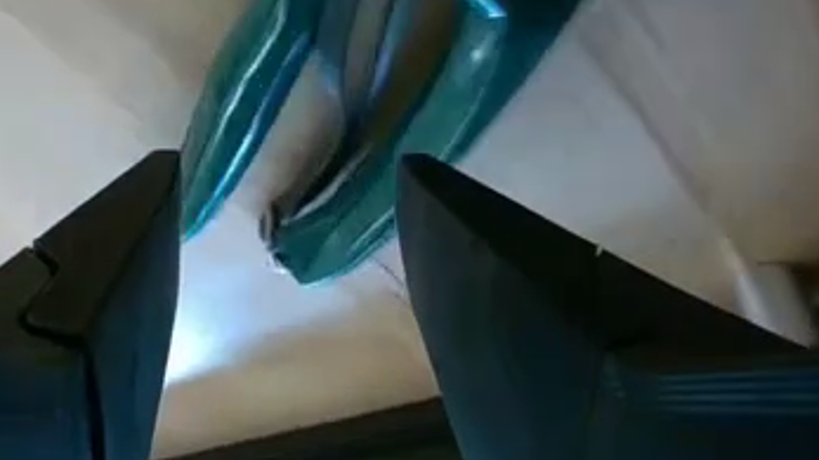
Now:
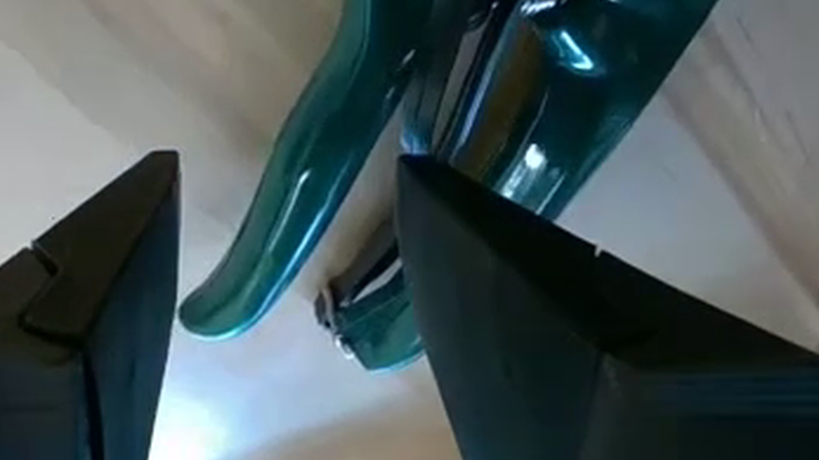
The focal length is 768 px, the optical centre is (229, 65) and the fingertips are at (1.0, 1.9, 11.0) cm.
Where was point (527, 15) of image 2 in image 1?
out of view
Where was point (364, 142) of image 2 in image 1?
[283, 72]
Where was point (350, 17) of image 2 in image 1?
out of view
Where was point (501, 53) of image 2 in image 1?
out of view
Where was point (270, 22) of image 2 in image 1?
out of view
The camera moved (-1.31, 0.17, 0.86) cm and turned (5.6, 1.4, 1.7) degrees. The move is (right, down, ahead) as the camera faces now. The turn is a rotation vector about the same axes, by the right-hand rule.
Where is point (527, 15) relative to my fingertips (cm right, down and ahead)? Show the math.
Match in image 1: out of view, so can't triangulate
Depth by eye ~ 9.8 cm
Right of the camera = (x - centre x) * depth / focal length = (527 - 229) * 9.8 / 768 = 3.8 cm
Down from the camera = (y - centre y) * depth / focal length = (15 - 65) * 9.8 / 768 = -0.6 cm
From the fingertips = (right, down, depth) - fingertips = (3.8, -0.6, 9.8) - (1.0, 1.9, 11.0) = (2.8, -2.5, -1.2) cm
Between the fingers? no
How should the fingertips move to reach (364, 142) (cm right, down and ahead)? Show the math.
Match in image 1: (283, 72)
Lens distortion: small
With the camera's turn undone = (283, 72) rotated by (-5.6, -1.4, -1.7) degrees = (266, 146)
Disparity in x = 266 - 364 = -98 px
Pixels from centre = 266 - 229 = 37 px
Depth = (focal length * move right - pixels from centre * move ahead) / disparity = (768 * (-1.31) - 37 * 0.86) / (-98) = (-1006.08 - 31.82) / (-98) = -1037.9 / (-98) = 10.6 cm
Right of the camera = (x - centre x) * depth / focal length = (364 - 229) * 10.6 / 768 = 1.9 cm
Down from the camera = (y - centre y) * depth / focal length = (142 - 65) * 10.6 / 768 = 1.1 cm
From the fingertips = (right, down, depth) - fingertips = (1.9, 1.1, 10.6) - (1.0, 1.9, 11.0) = (0.9, -0.8, -0.4) cm
Between the fingers? yes
